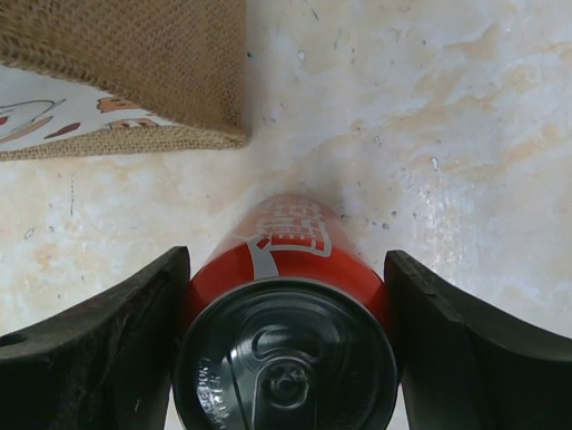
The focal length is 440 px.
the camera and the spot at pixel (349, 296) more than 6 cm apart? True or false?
true
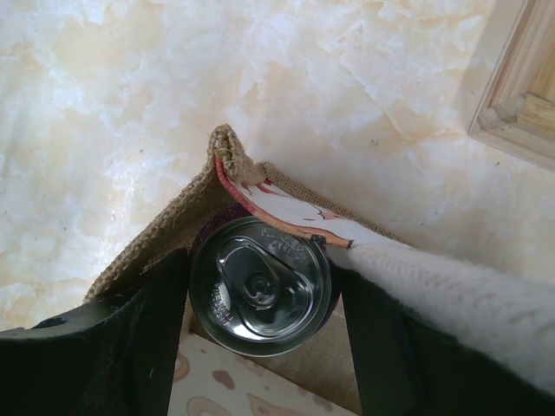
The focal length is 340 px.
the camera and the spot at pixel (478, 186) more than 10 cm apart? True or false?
true
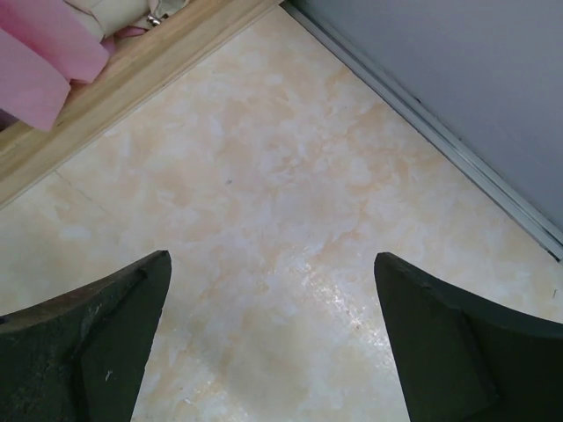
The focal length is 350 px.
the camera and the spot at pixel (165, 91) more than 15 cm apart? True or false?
true
